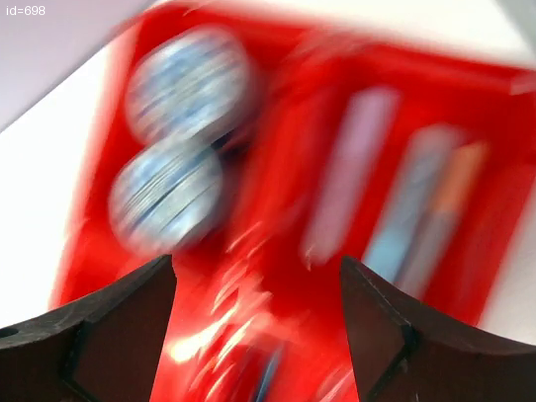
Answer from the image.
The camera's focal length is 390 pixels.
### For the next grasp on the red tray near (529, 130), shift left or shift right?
right

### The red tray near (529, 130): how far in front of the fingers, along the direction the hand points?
~6.5cm

